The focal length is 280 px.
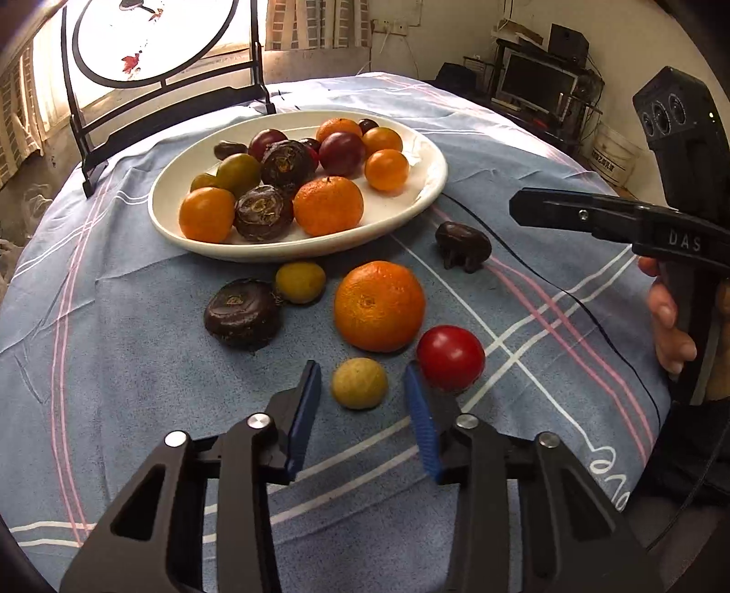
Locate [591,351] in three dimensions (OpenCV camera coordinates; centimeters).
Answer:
(14.7, 3.3, 13.3)

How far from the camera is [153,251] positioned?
0.172 metres

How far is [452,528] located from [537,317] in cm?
13.1

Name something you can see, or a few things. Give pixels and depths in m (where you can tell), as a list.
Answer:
- white plate (424, 192)
- red tomato (451, 358): 0.112 m
- small yellow fruit (359, 383): 0.111 m
- monitor (532, 83)

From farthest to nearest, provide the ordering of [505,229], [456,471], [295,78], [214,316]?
[295,78]
[505,229]
[214,316]
[456,471]

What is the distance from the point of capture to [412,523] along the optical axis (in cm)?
8.6

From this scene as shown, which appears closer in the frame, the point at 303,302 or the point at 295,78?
the point at 303,302

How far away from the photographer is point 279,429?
0.075 metres

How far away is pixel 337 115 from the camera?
0.928ft

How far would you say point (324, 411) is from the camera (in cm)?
11.9

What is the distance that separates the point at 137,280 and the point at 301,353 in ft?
0.447

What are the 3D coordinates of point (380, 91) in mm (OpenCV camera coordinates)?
(42, -479, 514)

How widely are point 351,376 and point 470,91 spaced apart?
144.0 cm

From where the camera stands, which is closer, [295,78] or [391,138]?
[391,138]

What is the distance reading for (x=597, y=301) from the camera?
15.7cm

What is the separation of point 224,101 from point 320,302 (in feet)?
1.532

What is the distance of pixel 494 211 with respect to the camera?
0.219m

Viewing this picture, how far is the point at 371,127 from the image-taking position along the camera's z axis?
0.831 ft
